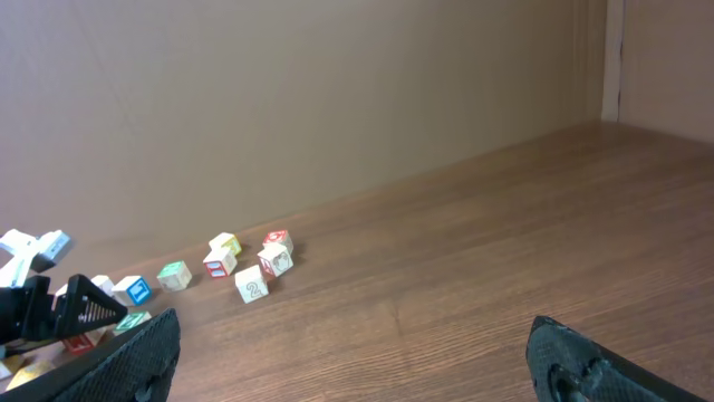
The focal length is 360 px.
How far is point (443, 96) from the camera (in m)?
0.594
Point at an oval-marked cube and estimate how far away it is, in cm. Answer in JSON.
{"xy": [219, 261], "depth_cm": 49.9}
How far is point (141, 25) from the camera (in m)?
0.485
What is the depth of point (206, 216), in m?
0.616
